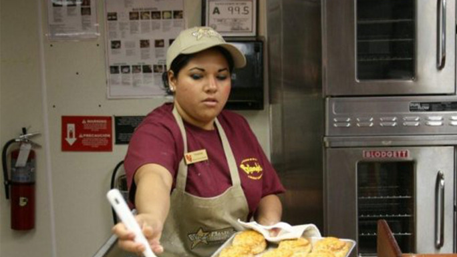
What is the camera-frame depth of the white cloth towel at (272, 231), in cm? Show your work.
Opposite edges: (239, 228), (320, 232)
Physical size across the line of sight ≈ 24.0 cm
Size in the image = sqrt((320 - 239)^2 + (232 - 228)^2) = 81 px
Focal length ≈ 650 px
Depth = focal length * physical size / size in the image = 650 * 24.0 / 81 = 192.6 cm
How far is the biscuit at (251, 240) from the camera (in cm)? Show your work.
Opposite edges: (235, 234), (266, 248)
Physical size across the line of sight ≈ 9.7 cm
Size in the image = sqrt((266 - 235)^2 + (248 - 234)^2) = 34 px
Depth = focal length * physical size / size in the image = 650 * 9.7 / 34 = 185.4 cm
